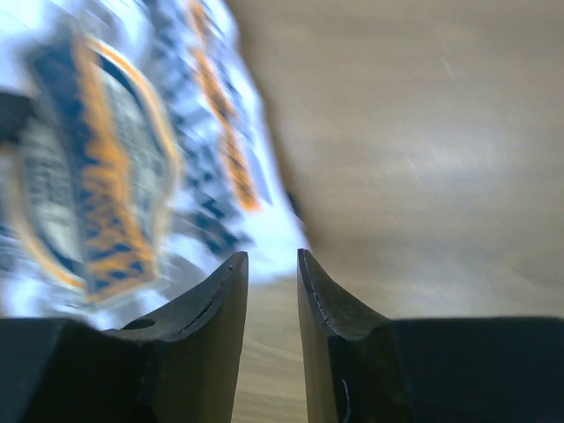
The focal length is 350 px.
Compute the depth of pixel column 258, row 157 in camera coordinates. Give it in centimetres. A rough figure will do. Roughly 22 cm
What distance is pixel column 255, row 278 from the camera at? Give it in centimetres. A rough figure will do. Roughly 23 cm
Range to pixel column 56, row 129? Give it in centimetres. A rough figure will do. Roughly 24 cm
So which is further, pixel column 6, row 181 or pixel column 396, row 107? Pixel column 6, row 181
